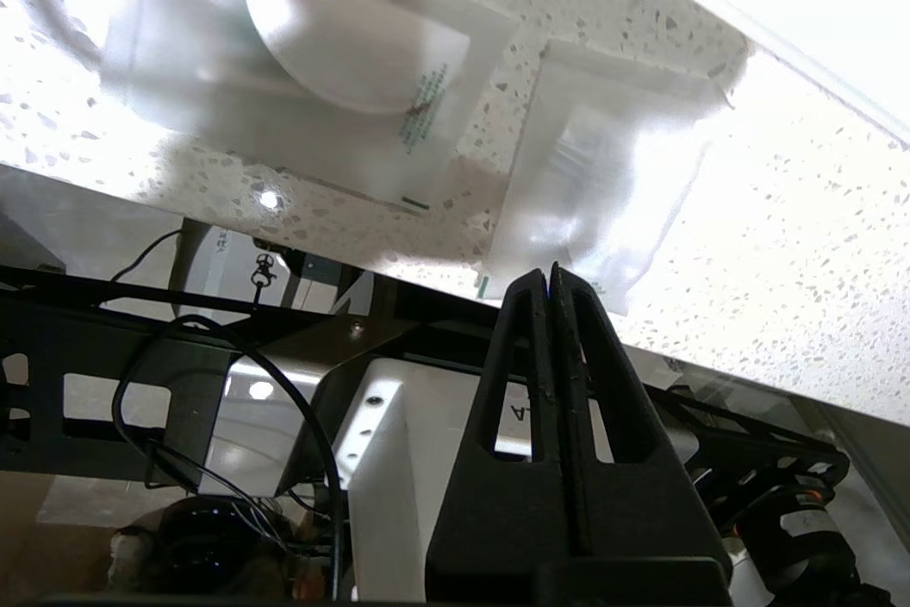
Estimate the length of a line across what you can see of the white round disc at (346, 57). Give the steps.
Physical span ~ 5.4 cm
Endpoints: (274, 57), (465, 57)
Apparent span = 465 - 274 = 191 px
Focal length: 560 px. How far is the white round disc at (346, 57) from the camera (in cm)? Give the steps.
Distance from the camera = focal length * physical span / apparent span = 560 * 5.4 / 191 = 15.8 cm
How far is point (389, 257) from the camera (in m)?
0.21
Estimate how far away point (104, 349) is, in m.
0.31
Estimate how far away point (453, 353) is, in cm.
39.7
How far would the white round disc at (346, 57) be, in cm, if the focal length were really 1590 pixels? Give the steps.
Distance from the camera = focal length * physical span / apparent span = 1590 * 5.4 / 191 = 45.0 cm
